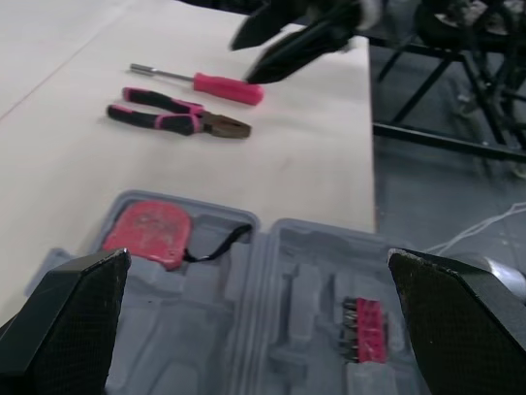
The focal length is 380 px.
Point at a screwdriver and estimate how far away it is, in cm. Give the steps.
Position in the image: (226, 87)
Opposite edges: (131, 65), (263, 97)
Apparent size = √((263 - 131)² + (97 - 65)²) = 136 px
Actual size ≈ 17.4 cm
Distance = focal length × actual size / apparent size = 380 × 17.4 / 136 = 48.6 cm
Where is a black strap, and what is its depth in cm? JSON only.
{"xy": [245, 228], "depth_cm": 30.8}
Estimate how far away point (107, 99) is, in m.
0.44
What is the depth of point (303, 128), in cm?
43.7
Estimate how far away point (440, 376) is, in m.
0.08
